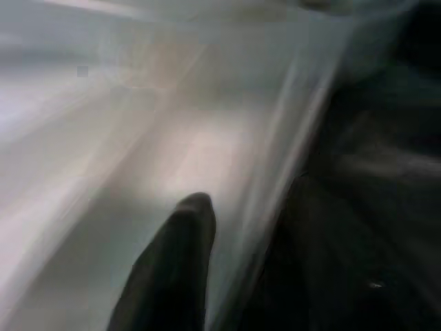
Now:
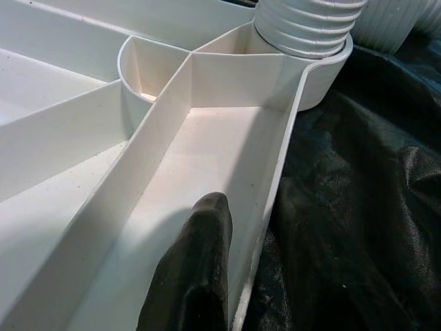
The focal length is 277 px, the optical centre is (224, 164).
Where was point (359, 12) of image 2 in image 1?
out of view
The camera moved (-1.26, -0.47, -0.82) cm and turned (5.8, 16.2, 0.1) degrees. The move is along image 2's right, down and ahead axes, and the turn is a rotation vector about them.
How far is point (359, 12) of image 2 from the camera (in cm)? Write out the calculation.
In image 1: out of view, so can't triangulate
Depth ≈ 14.3 cm
